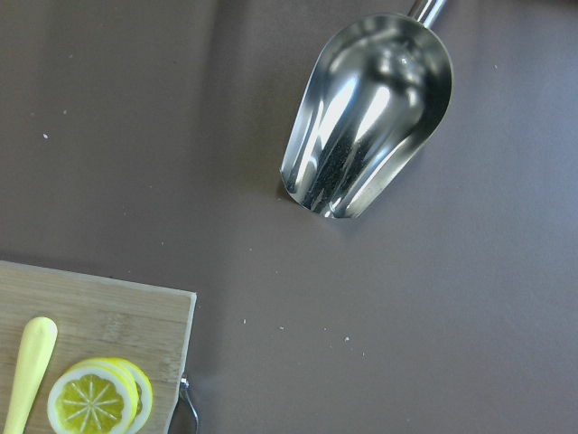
Question: What's the camera depth reading for the spot at pixel (88, 195)?
(a) 89.1 cm
(b) 31.8 cm
(c) 53.2 cm
(d) 149.2 cm
Answer: b

Question: is the spot at pixel (138, 243) further away than 66 cm from cam
(a) No
(b) Yes
Answer: a

Question: From this vantage point, how far off is the spot at pixel (430, 368)?
(a) 17.6 cm
(b) 33.0 cm
Answer: b

